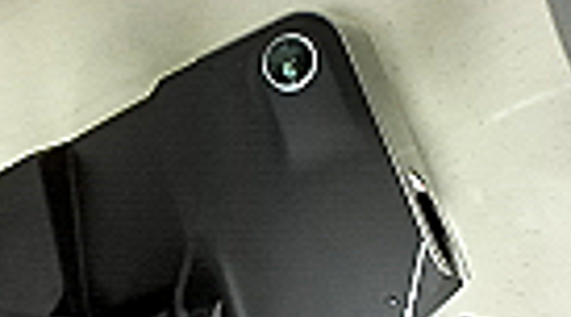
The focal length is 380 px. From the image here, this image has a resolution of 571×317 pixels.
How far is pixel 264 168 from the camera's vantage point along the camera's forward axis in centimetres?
36.9

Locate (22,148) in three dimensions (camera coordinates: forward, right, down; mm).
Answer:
(856, -601, -24)

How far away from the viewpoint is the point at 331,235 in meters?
0.341

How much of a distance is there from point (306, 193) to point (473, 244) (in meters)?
0.358

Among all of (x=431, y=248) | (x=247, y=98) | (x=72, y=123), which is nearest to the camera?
(x=431, y=248)

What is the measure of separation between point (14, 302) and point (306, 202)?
420 mm

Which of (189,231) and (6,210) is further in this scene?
(6,210)

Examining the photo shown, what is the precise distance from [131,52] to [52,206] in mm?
385

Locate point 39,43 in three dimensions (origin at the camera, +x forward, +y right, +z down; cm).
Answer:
(82.7, -54.2, -25.3)

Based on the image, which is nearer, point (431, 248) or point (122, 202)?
point (431, 248)

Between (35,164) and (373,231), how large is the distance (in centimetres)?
44.2

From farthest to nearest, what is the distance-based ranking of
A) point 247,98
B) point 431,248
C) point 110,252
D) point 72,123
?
point 72,123 → point 110,252 → point 247,98 → point 431,248

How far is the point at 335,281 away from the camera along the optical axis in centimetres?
33.5

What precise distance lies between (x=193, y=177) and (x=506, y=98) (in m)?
0.459

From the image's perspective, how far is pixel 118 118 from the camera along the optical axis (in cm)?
50.6

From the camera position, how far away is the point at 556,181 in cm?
53.7

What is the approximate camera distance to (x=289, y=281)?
350 mm

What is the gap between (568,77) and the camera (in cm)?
52.8

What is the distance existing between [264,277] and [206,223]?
0.081m

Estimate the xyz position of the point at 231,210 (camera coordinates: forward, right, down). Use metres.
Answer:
(0.376, -0.054, 0.052)

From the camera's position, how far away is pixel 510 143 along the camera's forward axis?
0.552m

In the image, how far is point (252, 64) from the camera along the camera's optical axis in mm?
379

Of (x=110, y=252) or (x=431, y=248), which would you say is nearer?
(x=431, y=248)
